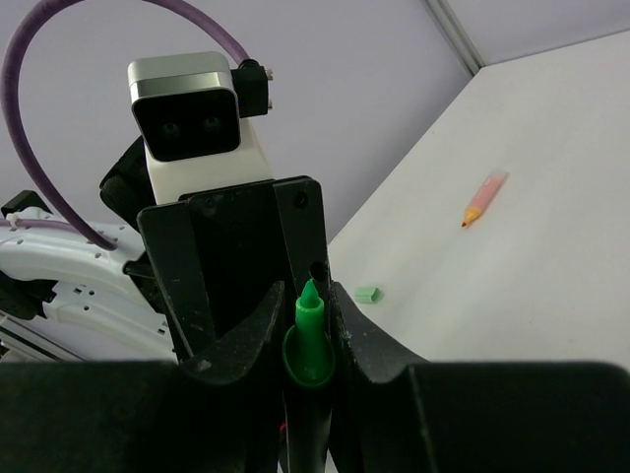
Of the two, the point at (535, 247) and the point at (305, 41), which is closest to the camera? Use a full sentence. Between the point at (305, 41) and the point at (535, 247), the nearer to the camera turns out to be the point at (535, 247).
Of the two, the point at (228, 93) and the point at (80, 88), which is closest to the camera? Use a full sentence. Between the point at (80, 88) and the point at (228, 93), the nearer to the camera turns out to be the point at (228, 93).
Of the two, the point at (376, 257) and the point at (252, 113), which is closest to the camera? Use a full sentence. Between the point at (252, 113) and the point at (376, 257), the nearer to the camera turns out to be the point at (252, 113).
